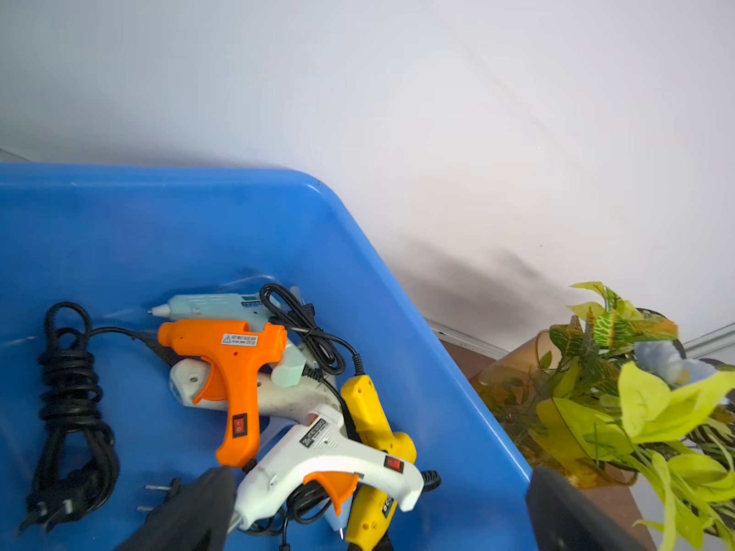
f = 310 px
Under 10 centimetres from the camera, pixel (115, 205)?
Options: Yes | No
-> No
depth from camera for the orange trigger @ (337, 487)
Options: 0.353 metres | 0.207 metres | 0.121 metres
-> 0.207 metres
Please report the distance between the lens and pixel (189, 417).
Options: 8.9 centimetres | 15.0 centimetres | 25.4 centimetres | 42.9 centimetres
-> 25.4 centimetres
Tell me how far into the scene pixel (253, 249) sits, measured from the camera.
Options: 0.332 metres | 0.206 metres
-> 0.332 metres
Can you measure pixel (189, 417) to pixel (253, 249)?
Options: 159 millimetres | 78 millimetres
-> 159 millimetres
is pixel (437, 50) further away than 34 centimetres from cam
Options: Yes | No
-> No
